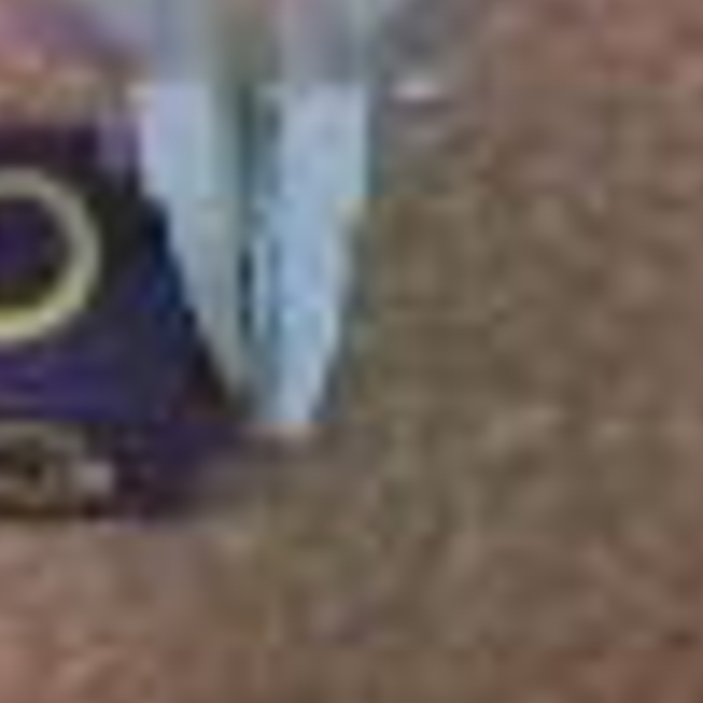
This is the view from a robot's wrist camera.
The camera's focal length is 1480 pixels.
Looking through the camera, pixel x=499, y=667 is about 18 cm away.
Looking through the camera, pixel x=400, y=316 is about 20 cm away.
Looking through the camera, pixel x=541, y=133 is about 21 cm away.
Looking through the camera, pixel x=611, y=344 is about 20 cm away.
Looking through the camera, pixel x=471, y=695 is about 17 cm away.
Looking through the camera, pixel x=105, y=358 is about 14 cm away.
